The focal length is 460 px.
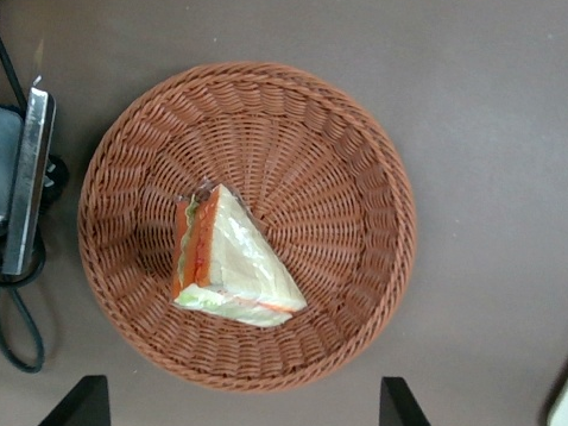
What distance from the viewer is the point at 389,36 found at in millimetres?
420

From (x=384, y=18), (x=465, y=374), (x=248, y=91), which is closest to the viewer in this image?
(x=248, y=91)

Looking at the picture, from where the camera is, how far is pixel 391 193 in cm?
39.2

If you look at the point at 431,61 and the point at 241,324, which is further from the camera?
the point at 241,324

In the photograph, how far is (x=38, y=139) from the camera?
361 mm

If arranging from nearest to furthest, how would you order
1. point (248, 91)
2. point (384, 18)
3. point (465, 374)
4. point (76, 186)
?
point (248, 91)
point (384, 18)
point (76, 186)
point (465, 374)

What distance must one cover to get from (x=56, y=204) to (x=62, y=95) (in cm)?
10.3

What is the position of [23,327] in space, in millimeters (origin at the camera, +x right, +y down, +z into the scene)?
(-273, 120, 474)

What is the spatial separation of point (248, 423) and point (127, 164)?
11.84 inches

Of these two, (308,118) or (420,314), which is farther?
(420,314)

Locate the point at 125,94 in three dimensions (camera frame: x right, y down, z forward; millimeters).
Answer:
(-146, -109, 430)

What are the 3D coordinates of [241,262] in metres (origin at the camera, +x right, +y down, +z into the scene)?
(-0.033, 0.039, 0.365)

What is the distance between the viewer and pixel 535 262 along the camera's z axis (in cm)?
45.7

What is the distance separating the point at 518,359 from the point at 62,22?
554mm

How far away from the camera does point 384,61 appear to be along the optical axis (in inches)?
16.69

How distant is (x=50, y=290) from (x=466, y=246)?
422 millimetres

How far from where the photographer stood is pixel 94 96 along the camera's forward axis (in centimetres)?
43.0

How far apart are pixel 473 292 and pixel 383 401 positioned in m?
0.363

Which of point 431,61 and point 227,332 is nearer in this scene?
point 431,61

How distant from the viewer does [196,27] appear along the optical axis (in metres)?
0.420

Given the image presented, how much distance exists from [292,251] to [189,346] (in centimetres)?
13.6

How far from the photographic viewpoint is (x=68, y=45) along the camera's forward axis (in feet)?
1.386

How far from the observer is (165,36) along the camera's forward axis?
1.381ft
